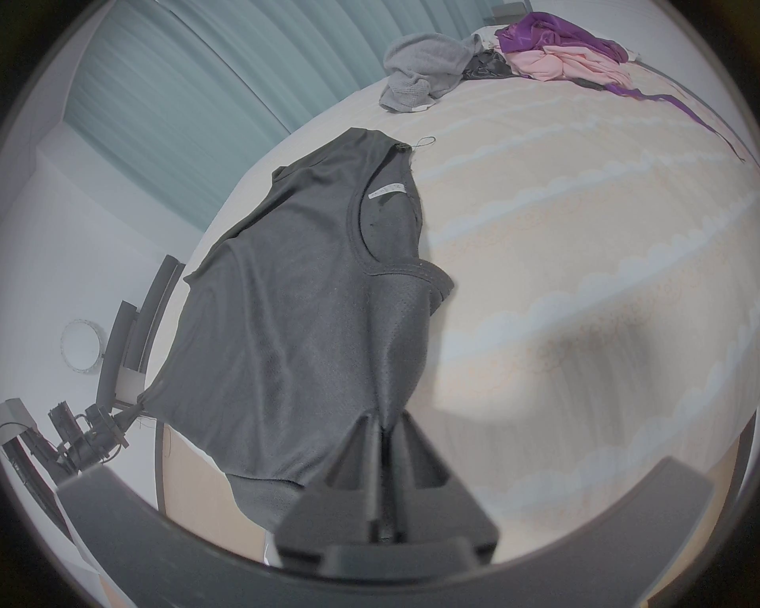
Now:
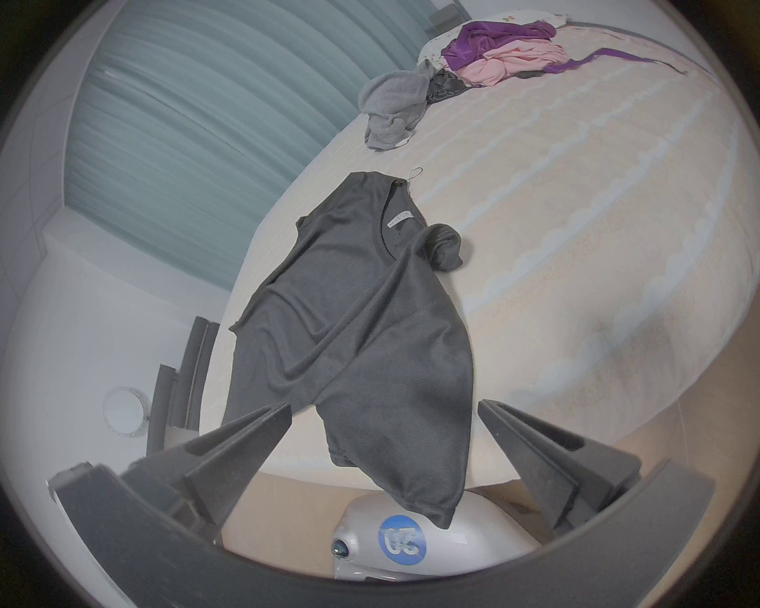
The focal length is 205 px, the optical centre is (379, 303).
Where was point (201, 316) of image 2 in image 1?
[172, 255]
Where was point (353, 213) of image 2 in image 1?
[337, 174]
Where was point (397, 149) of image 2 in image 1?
[412, 114]
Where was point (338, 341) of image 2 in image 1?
[270, 335]
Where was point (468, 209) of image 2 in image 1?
[483, 203]
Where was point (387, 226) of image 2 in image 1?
[369, 197]
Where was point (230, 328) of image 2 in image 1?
[186, 278]
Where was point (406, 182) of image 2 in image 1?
[411, 149]
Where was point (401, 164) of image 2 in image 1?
[412, 129]
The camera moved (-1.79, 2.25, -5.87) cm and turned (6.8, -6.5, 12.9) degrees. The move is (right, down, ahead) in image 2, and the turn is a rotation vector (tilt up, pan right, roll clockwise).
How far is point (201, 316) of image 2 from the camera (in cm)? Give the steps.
In image 1: (172, 255)
Lens distortion: too large to triangulate
Estimated depth ≈ 187.5 cm
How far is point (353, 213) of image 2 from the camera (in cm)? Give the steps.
In image 1: (337, 174)
Lens distortion: too large to triangulate
Estimated depth ≈ 32.7 cm
